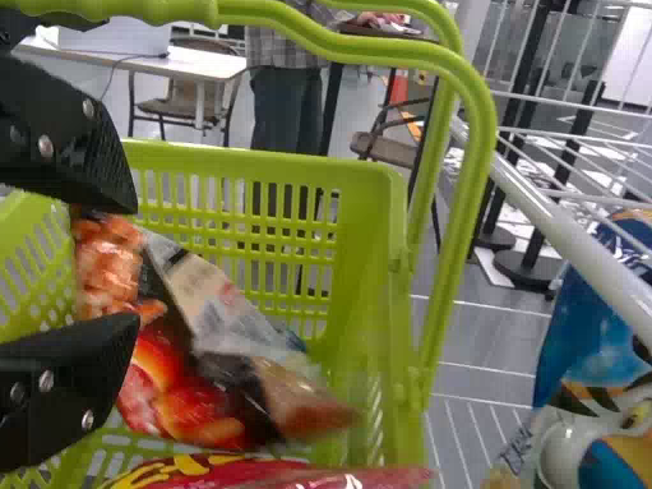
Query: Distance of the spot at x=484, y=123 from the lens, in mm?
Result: 169
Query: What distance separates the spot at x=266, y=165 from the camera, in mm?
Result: 386
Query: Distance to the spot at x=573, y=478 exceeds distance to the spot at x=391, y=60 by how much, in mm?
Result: 156
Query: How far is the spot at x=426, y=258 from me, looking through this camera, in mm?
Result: 2416
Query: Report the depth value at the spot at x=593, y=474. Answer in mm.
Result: 306
